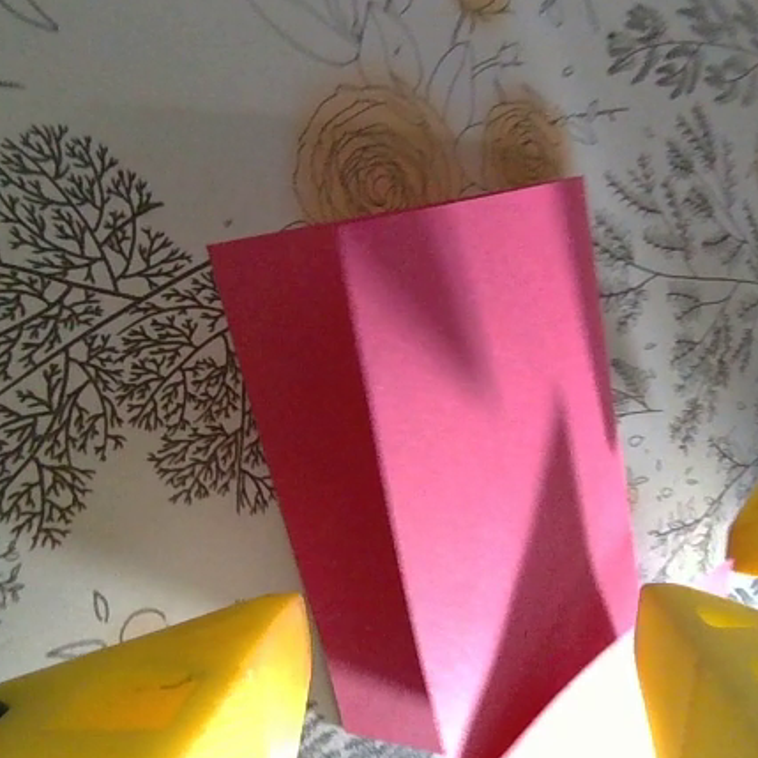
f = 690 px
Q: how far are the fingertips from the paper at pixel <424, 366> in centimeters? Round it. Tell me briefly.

It measures 4 centimeters.

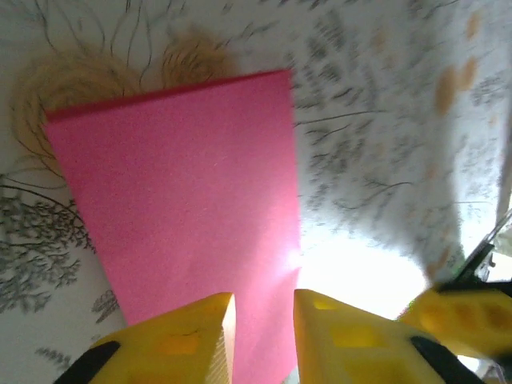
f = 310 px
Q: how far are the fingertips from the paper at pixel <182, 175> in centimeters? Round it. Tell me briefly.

It measures 6 centimeters.

